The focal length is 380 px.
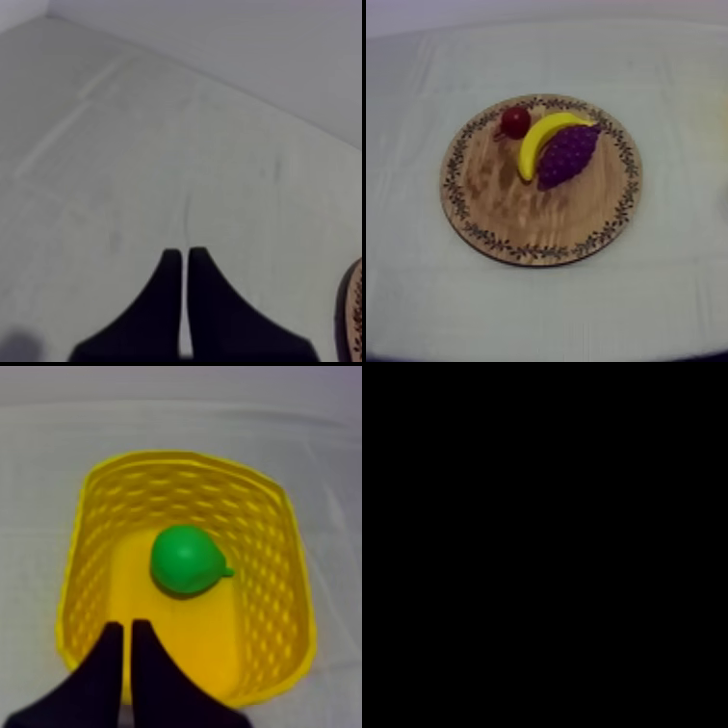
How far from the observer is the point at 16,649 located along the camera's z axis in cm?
29.7

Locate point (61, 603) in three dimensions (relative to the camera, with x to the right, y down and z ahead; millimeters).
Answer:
(-75, 36, 226)

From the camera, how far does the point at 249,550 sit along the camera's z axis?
371mm

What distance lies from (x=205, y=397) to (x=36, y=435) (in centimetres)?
25.6

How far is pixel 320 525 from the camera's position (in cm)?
45.0

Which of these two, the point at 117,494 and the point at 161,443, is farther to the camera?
the point at 161,443

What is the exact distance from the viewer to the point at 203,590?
1.206 feet

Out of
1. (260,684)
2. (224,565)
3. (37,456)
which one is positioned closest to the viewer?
(260,684)

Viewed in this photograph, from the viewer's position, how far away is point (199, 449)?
0.48 metres

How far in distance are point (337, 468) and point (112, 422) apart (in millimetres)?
334

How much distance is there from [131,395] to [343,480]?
13.12 inches

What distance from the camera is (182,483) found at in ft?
1.15

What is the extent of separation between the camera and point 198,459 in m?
0.33

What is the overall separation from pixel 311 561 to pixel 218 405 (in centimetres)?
27.9

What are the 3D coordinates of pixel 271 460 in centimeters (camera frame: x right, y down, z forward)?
(12.7, -11.8, 49.8)

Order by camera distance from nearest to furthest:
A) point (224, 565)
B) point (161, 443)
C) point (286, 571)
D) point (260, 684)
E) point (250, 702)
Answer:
point (250, 702), point (260, 684), point (286, 571), point (224, 565), point (161, 443)

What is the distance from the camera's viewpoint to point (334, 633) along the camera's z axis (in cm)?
36.9

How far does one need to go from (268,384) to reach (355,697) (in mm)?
455

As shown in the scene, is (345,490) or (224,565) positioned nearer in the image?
(224,565)

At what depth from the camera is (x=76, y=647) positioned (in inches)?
9.29

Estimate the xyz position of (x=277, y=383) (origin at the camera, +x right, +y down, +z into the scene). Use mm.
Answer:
(157, -256, 538)

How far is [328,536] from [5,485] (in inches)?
15.49

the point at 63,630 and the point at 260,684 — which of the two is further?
the point at 260,684
